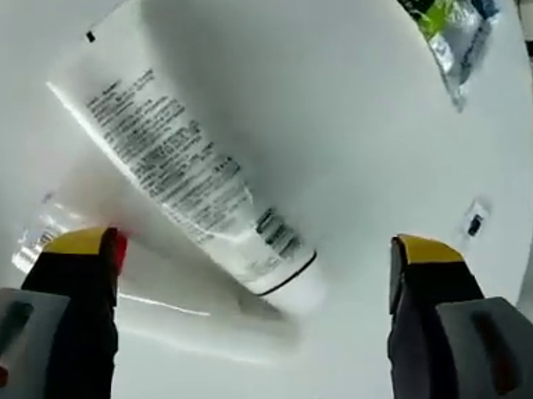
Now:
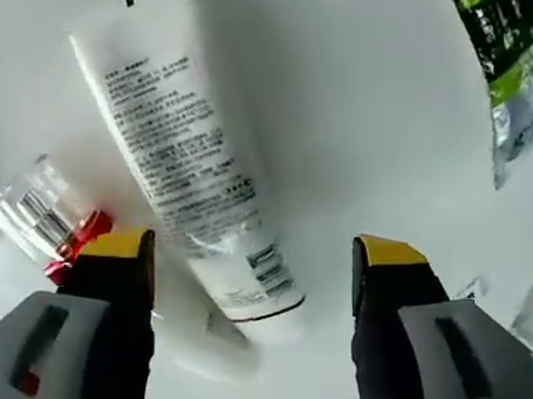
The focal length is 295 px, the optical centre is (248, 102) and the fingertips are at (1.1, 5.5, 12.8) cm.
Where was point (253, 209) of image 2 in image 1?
[243, 181]
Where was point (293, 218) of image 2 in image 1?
[282, 183]
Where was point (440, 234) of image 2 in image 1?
[422, 163]
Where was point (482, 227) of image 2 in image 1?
[460, 149]
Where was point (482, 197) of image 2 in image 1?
[448, 121]
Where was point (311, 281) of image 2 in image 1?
[318, 235]
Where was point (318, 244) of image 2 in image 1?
[313, 201]
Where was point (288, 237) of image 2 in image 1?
[283, 198]
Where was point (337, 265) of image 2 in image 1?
[343, 215]
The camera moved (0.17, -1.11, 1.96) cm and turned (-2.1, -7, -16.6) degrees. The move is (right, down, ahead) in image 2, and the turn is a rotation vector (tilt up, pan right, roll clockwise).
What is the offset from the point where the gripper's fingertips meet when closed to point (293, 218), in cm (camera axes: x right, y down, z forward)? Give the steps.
Same point in image 1: (282, 183)
Lens distortion: too large to triangulate
Depth by eye ≈ 13.3 cm
Right of the camera ≈ 2.2 cm
Down from the camera ≈ 5.6 cm
From the fingertips = (right, down, depth) − fingertips = (2.2, 5.6, 13.3) − (1.1, 5.5, 12.8) = (1.1, 0.1, 0.5) cm
Between the fingers? maybe
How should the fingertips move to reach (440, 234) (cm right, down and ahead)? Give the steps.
Same point in image 1: (422, 163)
Lens distortion: too large to triangulate
Depth by eye ≈ 14.8 cm
Right of the camera ≈ 12.6 cm
Down from the camera ≈ 8.7 cm
From the fingertips = (right, down, depth) − fingertips = (12.6, 8.7, 14.8) − (1.1, 5.5, 12.8) = (11.5, 3.2, 2.0) cm
Between the fingers? no
